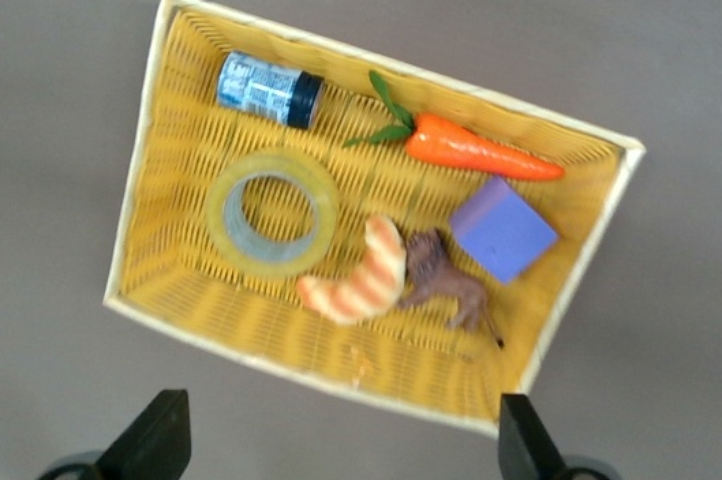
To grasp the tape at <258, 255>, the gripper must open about 11.0 centimeters.
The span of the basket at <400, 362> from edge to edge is 38.5 centimeters.
